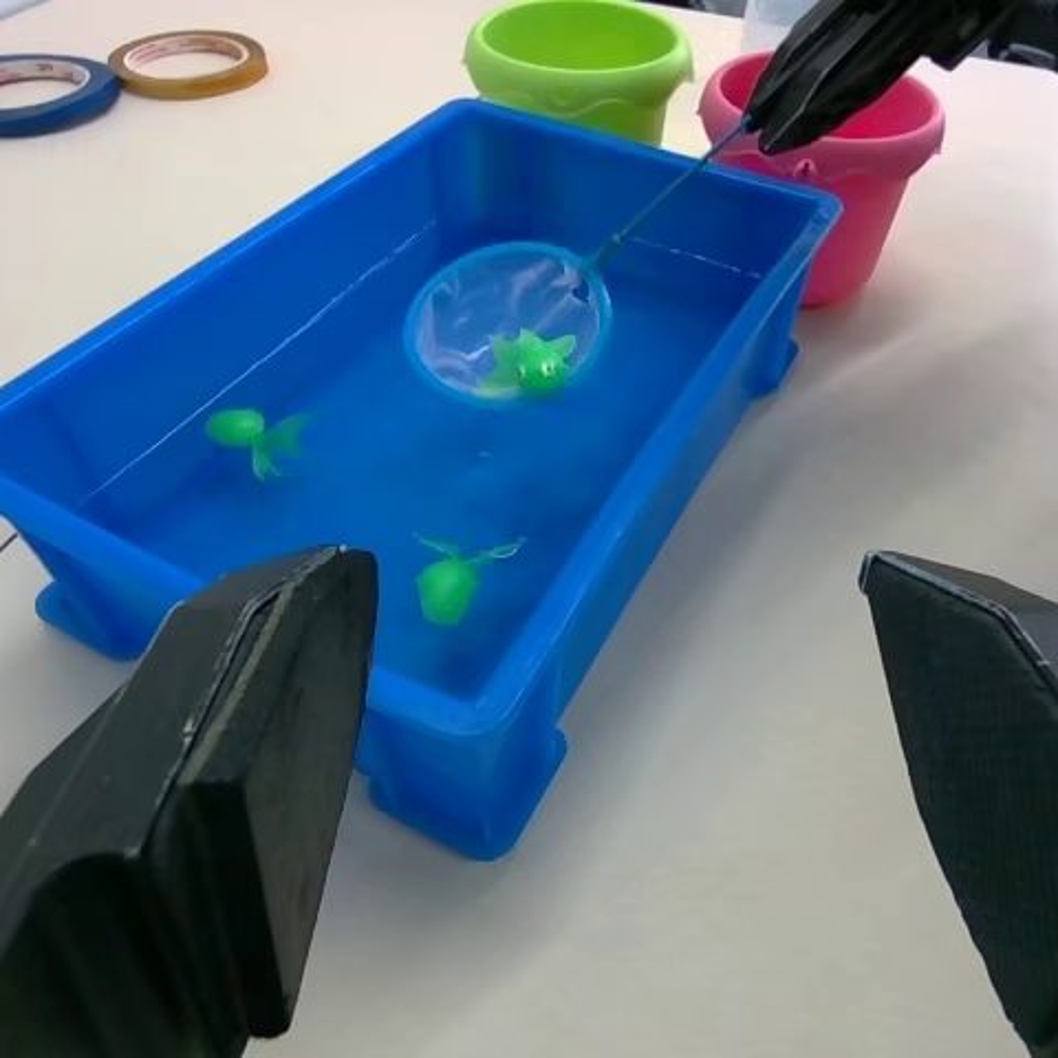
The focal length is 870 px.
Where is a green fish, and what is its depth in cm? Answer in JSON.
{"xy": [239, 428], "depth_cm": 29.2}
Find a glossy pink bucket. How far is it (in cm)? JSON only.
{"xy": [867, 164], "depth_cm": 32.8}
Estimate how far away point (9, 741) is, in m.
0.235
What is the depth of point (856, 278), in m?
0.404
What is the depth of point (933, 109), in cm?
35.5
